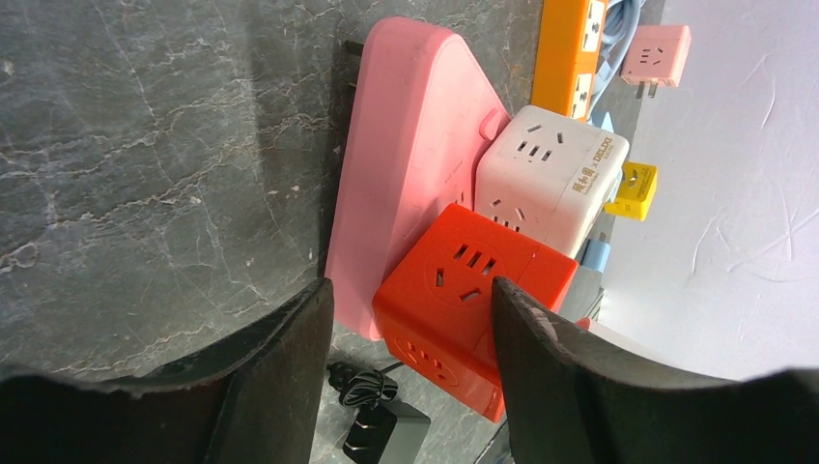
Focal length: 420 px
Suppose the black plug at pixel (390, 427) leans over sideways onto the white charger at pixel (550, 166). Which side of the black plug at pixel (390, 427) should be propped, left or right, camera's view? right
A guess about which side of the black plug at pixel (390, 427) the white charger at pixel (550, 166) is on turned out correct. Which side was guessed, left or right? right
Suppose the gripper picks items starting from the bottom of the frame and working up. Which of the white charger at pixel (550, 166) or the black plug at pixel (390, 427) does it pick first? the black plug
